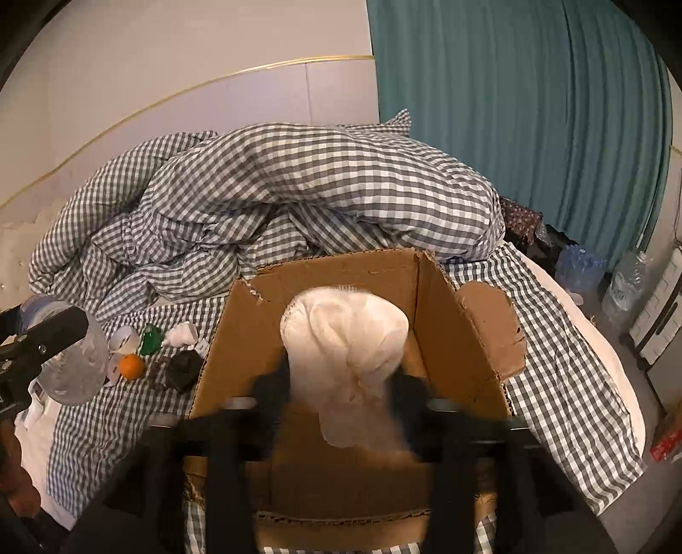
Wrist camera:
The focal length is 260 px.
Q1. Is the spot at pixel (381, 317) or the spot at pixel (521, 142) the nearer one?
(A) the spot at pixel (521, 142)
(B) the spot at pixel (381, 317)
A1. B

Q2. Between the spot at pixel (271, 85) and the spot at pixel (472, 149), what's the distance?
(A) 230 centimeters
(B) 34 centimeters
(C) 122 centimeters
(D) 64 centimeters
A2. C

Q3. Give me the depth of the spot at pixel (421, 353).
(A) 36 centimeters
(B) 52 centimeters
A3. A

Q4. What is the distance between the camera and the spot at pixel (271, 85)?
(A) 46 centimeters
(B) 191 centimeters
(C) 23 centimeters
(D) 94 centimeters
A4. D

